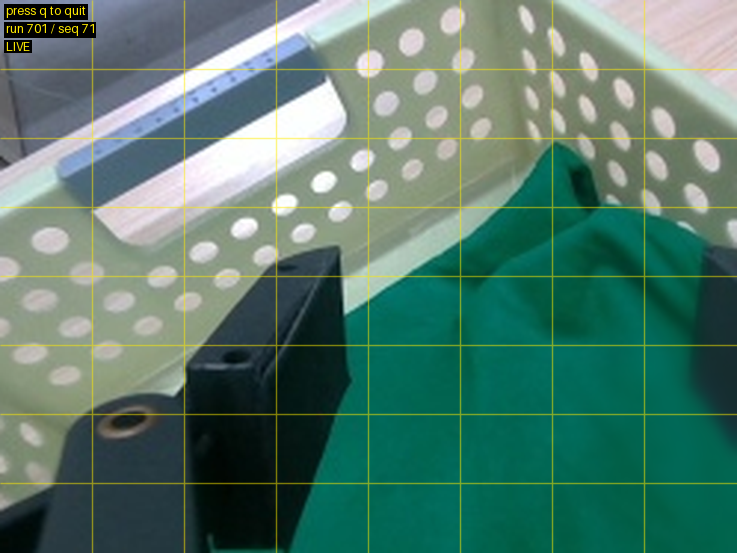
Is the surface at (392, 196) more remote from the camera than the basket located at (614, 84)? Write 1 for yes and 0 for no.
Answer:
1
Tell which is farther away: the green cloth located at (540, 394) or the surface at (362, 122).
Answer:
The surface at (362, 122).
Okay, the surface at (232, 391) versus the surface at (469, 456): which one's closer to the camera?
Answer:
The surface at (232, 391).
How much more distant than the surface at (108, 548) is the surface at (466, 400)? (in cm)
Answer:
12.9 cm.
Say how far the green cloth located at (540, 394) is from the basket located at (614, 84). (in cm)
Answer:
8.6 cm.
